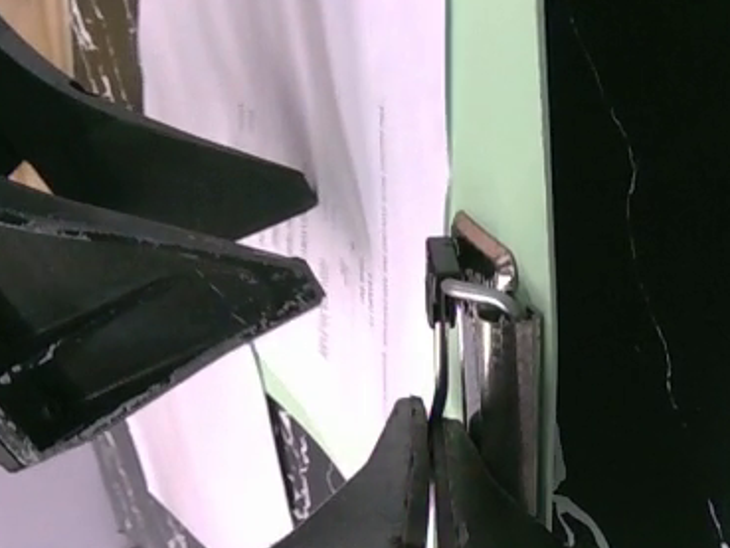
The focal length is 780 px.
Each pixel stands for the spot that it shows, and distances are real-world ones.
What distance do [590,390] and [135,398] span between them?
0.11 m

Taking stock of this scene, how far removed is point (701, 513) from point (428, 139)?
0.12 meters

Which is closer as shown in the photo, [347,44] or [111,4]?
[347,44]

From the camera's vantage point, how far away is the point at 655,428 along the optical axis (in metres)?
0.17

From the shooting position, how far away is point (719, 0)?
139 mm

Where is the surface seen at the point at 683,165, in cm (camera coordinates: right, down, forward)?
(6.4, -2.2, 15.3)

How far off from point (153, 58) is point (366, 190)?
0.628ft

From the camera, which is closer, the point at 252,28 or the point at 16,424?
the point at 16,424

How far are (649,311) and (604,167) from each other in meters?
0.03

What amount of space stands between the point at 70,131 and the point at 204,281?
0.289 ft

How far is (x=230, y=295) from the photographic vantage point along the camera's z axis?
0.644 ft

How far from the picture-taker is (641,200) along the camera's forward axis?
0.16m

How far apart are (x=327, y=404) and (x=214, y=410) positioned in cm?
14.9

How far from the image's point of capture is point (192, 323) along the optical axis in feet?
0.65

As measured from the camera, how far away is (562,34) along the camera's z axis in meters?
0.17

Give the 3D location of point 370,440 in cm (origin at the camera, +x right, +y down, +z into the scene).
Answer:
(0.3, 6.3, 28.9)

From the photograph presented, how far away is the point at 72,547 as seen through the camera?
0.85 meters

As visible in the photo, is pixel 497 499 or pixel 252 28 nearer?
pixel 497 499

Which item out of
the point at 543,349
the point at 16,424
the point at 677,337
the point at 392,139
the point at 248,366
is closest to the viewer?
the point at 543,349

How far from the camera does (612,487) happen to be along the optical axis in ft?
0.63

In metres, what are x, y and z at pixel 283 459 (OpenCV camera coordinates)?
(-0.039, 0.090, 0.376)

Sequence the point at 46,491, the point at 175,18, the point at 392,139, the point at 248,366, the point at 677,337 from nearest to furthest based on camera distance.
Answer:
the point at 677,337 < the point at 392,139 < the point at 175,18 < the point at 248,366 < the point at 46,491

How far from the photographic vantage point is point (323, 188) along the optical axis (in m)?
0.27
